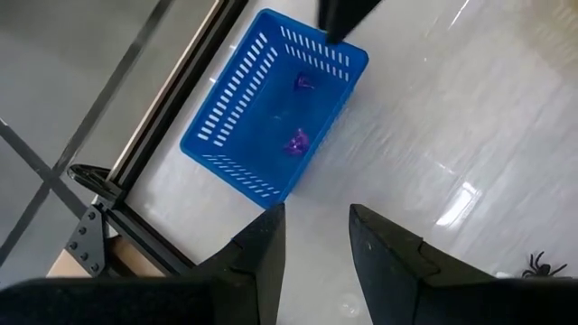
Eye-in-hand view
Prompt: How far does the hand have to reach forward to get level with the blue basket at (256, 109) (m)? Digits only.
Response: 0.217

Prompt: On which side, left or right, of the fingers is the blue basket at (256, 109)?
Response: left

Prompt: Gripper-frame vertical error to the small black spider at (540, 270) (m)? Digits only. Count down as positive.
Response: 0.102

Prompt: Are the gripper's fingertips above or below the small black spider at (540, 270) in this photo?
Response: above

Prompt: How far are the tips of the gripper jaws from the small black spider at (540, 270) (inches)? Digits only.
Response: 9.2

